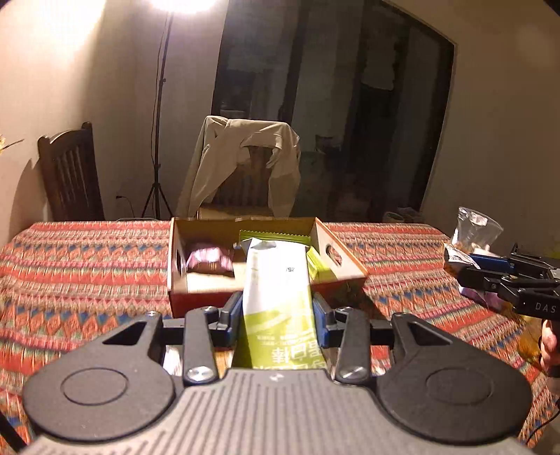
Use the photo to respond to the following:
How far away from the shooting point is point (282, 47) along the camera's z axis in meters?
1.62

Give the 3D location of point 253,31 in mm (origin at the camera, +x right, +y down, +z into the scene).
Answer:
(-180, -1470, 1488)

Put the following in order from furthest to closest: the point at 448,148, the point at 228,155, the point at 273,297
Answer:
the point at 448,148 → the point at 228,155 → the point at 273,297

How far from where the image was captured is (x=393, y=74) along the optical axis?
191.2 centimetres

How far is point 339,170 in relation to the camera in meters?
2.24

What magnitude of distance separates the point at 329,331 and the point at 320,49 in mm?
2204

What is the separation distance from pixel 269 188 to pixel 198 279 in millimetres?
934

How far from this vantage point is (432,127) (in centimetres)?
225.5

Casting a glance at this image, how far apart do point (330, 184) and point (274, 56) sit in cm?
120.3

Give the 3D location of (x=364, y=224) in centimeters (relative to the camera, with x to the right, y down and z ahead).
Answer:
(27.2, -2.6, 79.6)

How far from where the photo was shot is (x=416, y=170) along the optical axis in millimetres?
2454

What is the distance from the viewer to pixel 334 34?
1638mm

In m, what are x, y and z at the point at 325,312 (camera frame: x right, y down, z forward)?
(0.021, 0.035, 0.111)

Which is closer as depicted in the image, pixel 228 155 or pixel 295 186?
pixel 228 155

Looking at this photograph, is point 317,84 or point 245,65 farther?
point 317,84

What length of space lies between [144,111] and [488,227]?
178.5 centimetres

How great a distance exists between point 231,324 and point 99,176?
1.31 metres

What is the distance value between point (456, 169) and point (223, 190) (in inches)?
98.68

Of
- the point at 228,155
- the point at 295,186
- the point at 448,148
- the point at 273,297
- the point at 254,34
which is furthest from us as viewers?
the point at 448,148

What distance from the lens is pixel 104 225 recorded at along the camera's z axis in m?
0.55

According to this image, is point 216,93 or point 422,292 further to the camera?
point 216,93

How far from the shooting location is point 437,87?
2.04 m

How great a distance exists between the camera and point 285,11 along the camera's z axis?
146.0 cm
